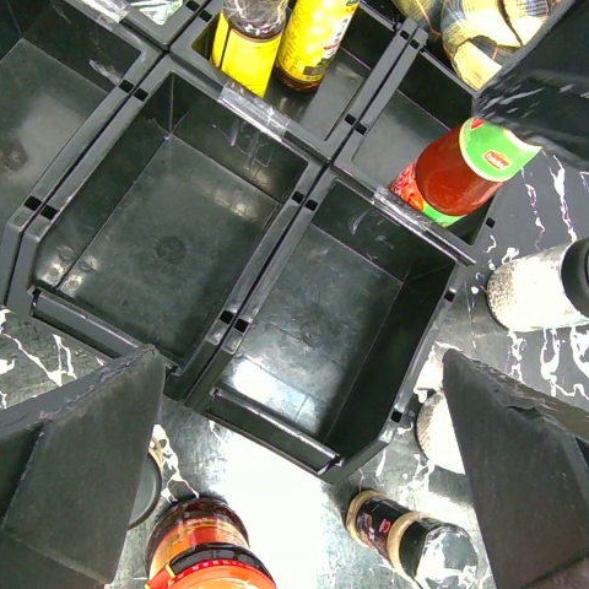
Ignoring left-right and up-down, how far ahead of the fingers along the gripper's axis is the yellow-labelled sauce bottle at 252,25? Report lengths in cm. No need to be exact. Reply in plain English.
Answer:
21 cm from the fingertips.
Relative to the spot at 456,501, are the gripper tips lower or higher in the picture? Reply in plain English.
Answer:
In the picture, the gripper tips appear higher than the spot at 456,501.
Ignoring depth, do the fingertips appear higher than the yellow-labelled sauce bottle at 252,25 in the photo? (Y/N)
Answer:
N.
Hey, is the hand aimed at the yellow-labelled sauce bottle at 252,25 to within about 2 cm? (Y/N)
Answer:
N
